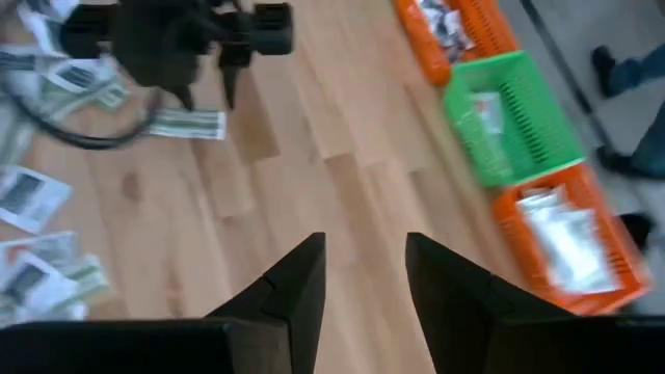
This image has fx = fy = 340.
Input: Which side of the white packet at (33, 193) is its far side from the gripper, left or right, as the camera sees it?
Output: Left
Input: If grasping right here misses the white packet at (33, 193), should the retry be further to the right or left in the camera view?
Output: Left
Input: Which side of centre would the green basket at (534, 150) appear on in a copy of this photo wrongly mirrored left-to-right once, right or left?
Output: Left
